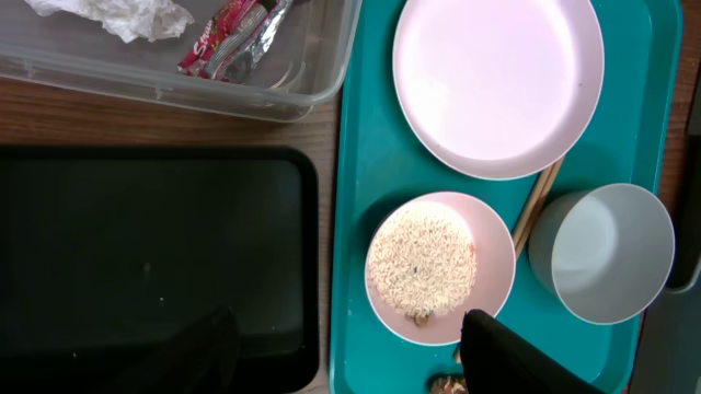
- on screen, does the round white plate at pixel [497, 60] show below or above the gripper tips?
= above
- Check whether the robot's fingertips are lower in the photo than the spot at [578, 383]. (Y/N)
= N
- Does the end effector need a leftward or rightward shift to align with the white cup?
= right
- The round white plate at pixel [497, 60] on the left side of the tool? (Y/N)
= N
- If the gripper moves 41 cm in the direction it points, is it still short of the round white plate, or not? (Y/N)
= N
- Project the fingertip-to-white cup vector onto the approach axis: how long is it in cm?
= 21.9
